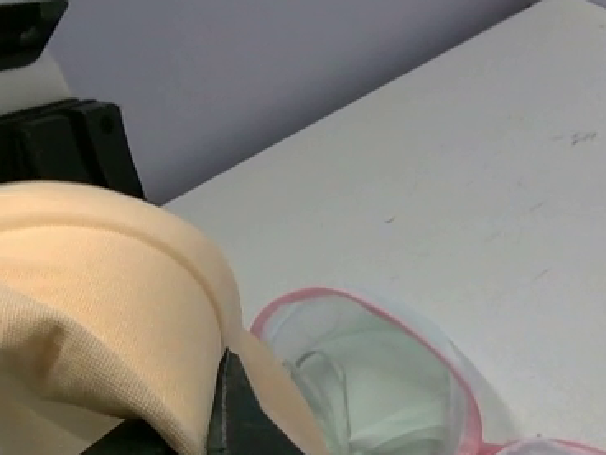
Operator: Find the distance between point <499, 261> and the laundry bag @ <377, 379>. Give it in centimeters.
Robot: roughly 20.6 cm
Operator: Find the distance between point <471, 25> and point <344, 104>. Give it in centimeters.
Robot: roughly 21.1 cm
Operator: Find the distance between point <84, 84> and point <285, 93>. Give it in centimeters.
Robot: roughly 26.7 cm
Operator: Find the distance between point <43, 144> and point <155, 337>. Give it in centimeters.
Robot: roughly 16.6 cm
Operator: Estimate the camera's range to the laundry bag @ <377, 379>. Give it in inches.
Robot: Roughly 19.8 in from the viewpoint.
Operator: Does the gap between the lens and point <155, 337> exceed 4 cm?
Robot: Yes.
